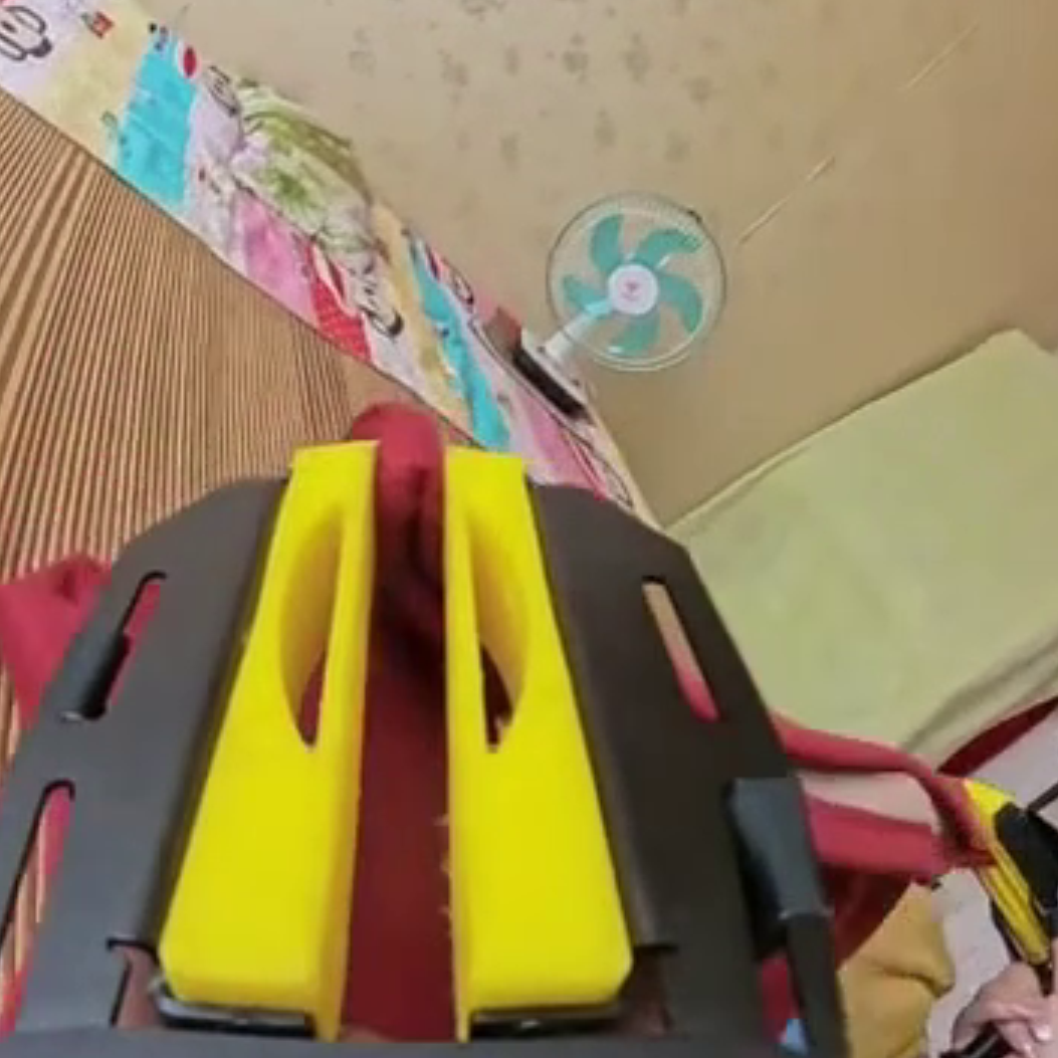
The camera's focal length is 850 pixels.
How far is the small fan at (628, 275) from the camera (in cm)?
203.6
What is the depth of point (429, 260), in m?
2.035
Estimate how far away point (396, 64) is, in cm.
184.4
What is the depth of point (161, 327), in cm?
88.4
